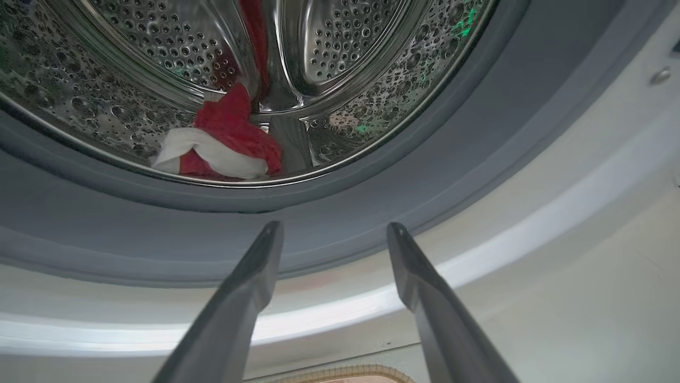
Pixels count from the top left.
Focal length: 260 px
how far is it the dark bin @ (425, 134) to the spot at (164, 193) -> I don't see the dark bin anywhere in the frame.
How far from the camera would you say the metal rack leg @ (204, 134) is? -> This image doesn't seem to have a metal rack leg in it.
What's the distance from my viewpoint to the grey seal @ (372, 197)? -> Estimated at 0.159 meters.
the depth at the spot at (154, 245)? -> I'd say 0.141 meters.
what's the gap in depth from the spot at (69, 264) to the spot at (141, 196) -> by 0.039 meters
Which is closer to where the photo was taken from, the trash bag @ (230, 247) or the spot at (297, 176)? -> I don't see any trash bag in this image.
